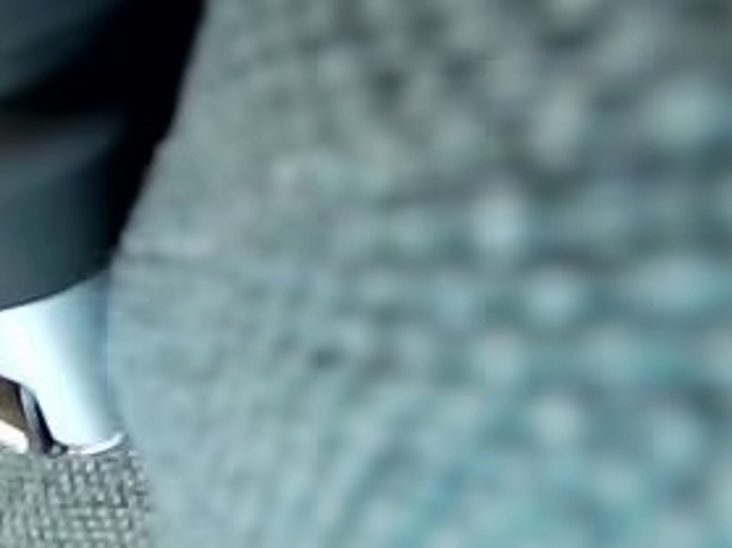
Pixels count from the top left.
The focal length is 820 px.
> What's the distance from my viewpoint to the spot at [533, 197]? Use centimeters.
6.6 cm.
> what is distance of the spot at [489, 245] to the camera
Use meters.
0.071 m.
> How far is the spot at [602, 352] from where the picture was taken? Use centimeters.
6.2 cm.
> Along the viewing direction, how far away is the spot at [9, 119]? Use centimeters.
6.2 cm.
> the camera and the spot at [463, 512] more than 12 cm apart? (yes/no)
No.
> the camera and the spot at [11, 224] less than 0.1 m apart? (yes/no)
Yes.
